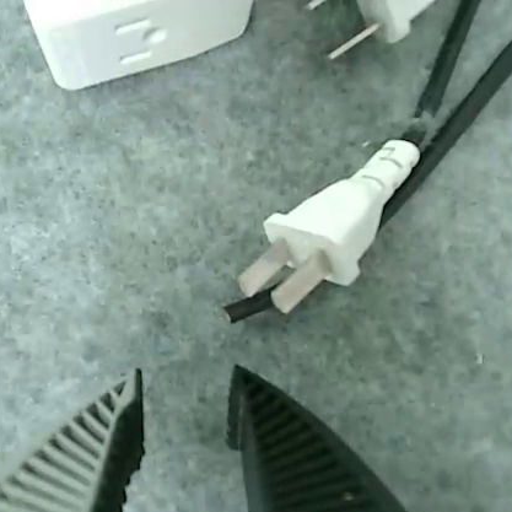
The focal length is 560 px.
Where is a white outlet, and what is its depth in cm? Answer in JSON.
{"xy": [138, 30], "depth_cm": 11.0}
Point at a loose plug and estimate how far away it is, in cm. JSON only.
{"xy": [338, 235], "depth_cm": 10.8}
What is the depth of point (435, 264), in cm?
12.5
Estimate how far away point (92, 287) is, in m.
0.12
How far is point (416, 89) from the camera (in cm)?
12.5
